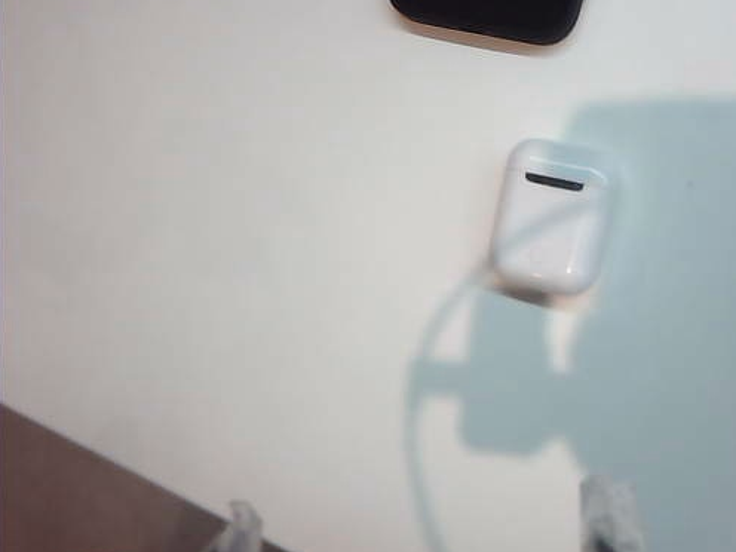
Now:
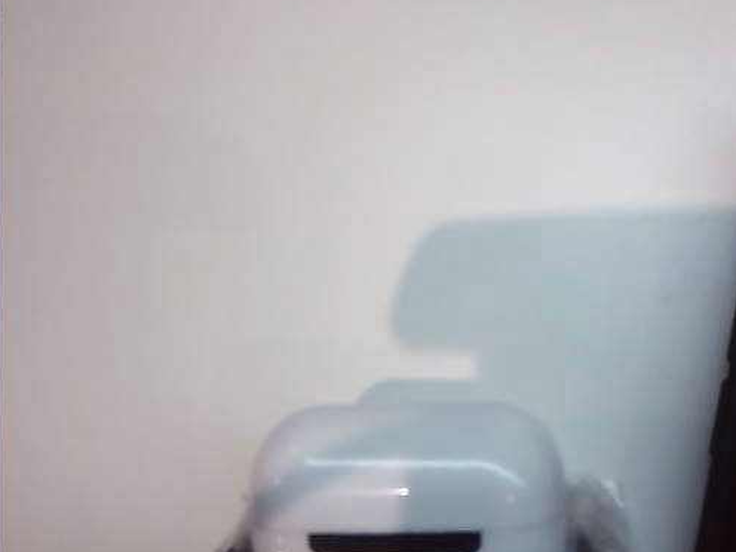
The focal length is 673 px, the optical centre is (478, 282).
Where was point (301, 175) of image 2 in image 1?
out of view
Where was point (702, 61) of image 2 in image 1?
out of view
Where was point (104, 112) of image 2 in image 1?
out of view
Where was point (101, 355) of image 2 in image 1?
out of view
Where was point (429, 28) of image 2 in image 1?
out of view
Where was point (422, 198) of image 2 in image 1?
out of view
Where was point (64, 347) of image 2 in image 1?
out of view
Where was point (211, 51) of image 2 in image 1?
out of view
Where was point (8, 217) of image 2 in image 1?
out of view
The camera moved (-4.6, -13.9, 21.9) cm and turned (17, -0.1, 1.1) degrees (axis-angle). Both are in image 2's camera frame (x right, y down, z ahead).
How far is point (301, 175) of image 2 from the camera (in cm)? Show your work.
Same point in image 1: out of view, so can't triangulate
Estimated depth ≈ 15.0 cm
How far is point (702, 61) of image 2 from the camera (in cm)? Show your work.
Same point in image 1: out of view, so can't triangulate
Estimated depth ≈ 12.8 cm
